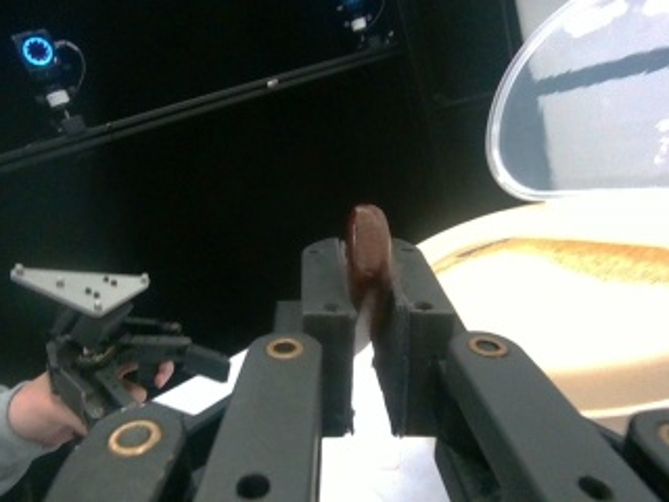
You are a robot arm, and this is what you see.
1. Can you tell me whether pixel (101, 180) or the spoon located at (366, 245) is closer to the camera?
The spoon located at (366, 245)
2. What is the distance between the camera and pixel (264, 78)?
126.2 centimeters
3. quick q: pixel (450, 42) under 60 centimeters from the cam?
No
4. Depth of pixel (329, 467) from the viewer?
36.2 centimeters
